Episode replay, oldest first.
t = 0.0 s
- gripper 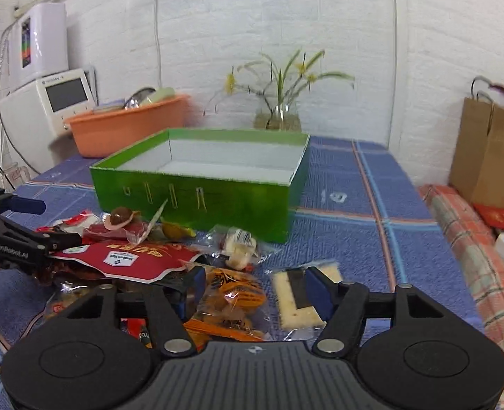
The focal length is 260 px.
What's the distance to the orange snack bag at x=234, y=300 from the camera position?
Approx. 6.4 inches.
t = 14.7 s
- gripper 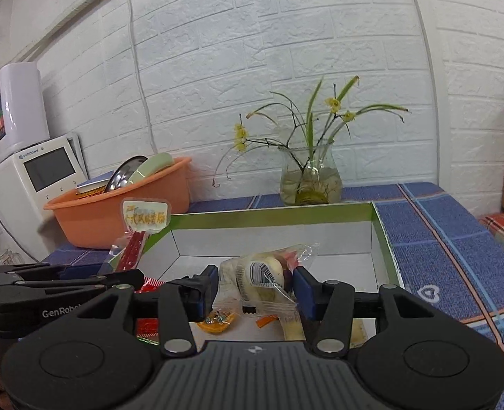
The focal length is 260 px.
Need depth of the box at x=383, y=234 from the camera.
Approx. 8.3 inches.
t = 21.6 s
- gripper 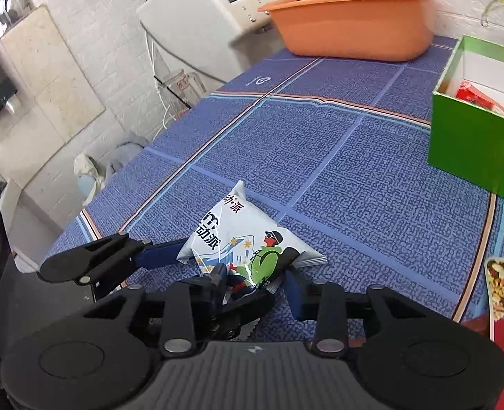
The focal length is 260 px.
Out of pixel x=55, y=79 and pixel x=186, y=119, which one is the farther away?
Pixel x=55, y=79.
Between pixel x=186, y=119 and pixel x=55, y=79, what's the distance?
Approx. 26.6 inches.
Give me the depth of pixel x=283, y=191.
Approx. 9.0 inches.
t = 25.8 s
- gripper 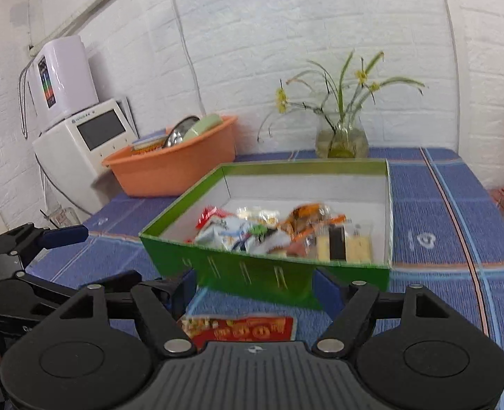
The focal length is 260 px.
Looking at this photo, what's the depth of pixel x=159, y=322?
Approx. 2.6 inches.
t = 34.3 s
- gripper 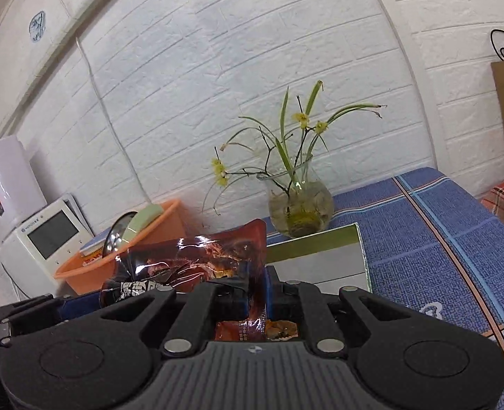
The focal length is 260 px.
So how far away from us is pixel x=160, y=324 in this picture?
Approx. 2.7 inches.
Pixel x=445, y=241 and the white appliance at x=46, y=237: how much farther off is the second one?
Approx. 13.1 inches.
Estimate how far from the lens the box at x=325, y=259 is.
Approx. 11.0 inches.
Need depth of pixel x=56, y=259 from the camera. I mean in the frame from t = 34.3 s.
Approx. 22.8 inches.
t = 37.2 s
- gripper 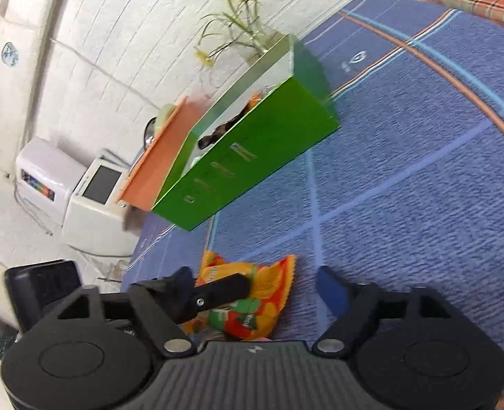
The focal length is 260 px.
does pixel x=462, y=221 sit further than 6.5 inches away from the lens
No.
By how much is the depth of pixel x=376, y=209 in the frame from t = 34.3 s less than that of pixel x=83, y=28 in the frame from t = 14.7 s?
5.1 inches.
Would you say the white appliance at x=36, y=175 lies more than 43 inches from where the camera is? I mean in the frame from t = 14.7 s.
No.
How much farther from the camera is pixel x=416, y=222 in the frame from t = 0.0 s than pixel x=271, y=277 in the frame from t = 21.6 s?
5.7 inches.
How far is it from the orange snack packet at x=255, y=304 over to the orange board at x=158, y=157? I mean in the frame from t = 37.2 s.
Approx. 18.6 inches.
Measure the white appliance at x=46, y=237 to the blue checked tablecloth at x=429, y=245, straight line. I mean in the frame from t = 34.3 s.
Approx. 34.8 inches.
